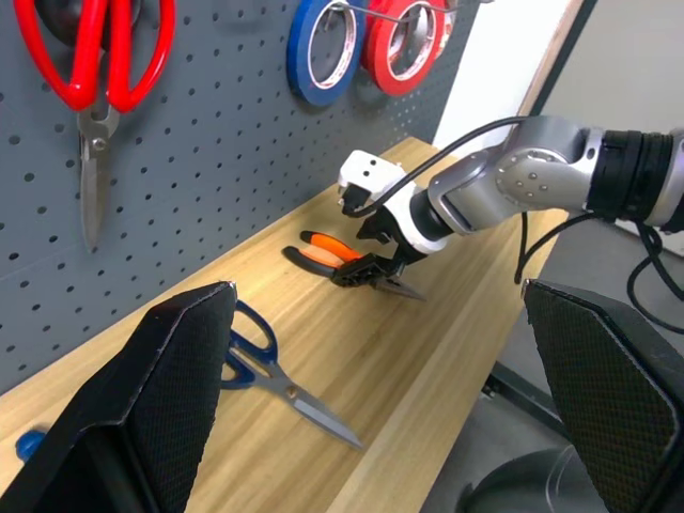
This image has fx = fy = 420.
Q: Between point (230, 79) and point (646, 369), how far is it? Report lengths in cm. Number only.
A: 33.7
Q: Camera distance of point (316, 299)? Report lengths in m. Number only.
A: 0.416
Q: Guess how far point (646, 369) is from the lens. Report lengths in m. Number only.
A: 0.064
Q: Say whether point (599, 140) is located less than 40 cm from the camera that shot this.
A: Yep.
